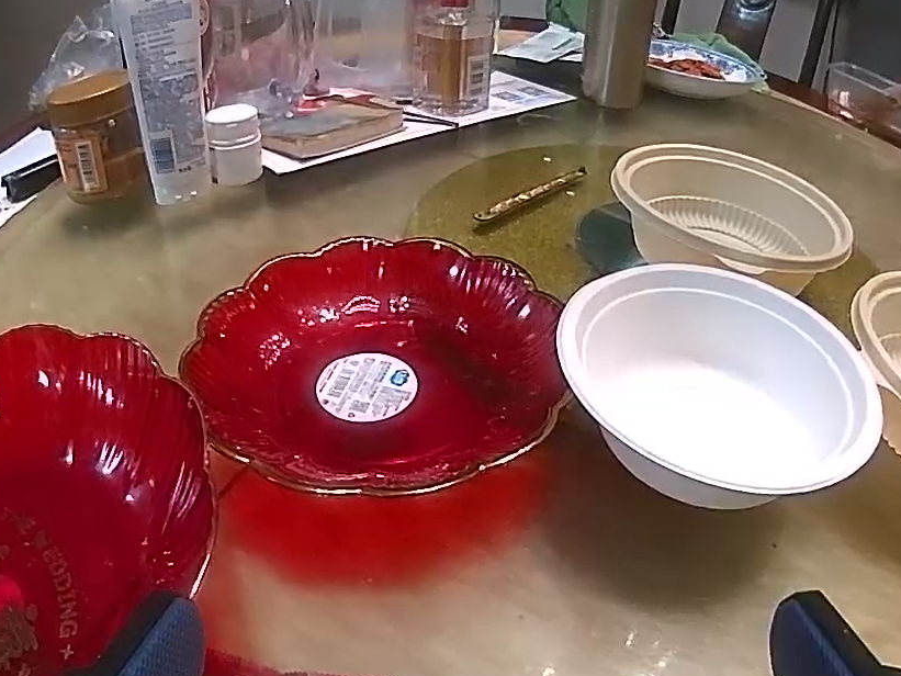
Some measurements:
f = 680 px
Prompt: If a printed copy of the photo were rotated by 180 degrees twice, where would the steel flask be, left or right?
Response: Right

Prompt: Which side should I shove the steel flask from, left or right, so it slides out of the frame across the more distant side edge?
Response: Right

